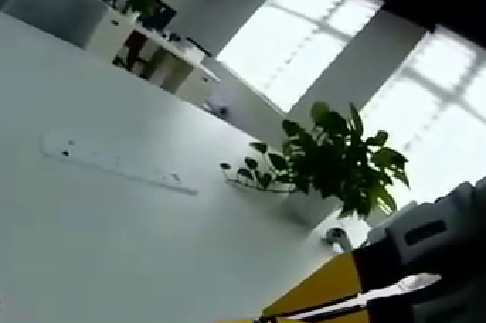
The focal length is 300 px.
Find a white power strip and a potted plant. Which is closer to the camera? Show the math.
White power strip: pixel (64, 146), depth ≈ 35.2 cm
Potted plant: pixel (329, 167), depth ≈ 78.5 cm
Depths: 35.2 < 78.5
Closer: white power strip
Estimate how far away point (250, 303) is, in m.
0.384
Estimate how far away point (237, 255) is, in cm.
46.8
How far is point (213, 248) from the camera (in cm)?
43.5
